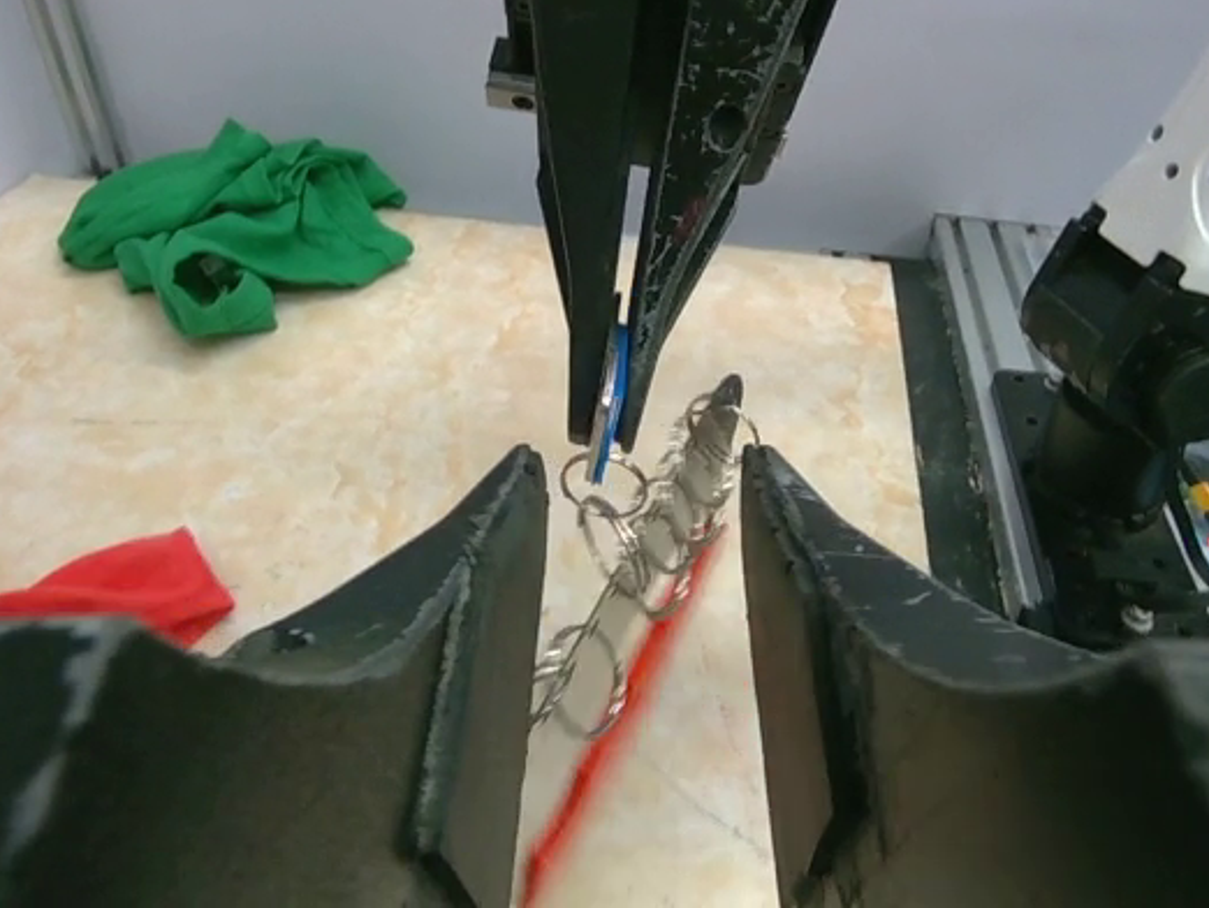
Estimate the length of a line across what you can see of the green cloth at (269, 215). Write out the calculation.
True span ≈ 20.5 cm
Endpoints: (125, 282), (378, 166)
Span in pixels = √((378 − 125)² + (282 − 166)²) = 278 px
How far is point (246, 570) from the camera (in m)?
0.424
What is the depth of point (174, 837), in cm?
4.0
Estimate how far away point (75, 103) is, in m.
0.768
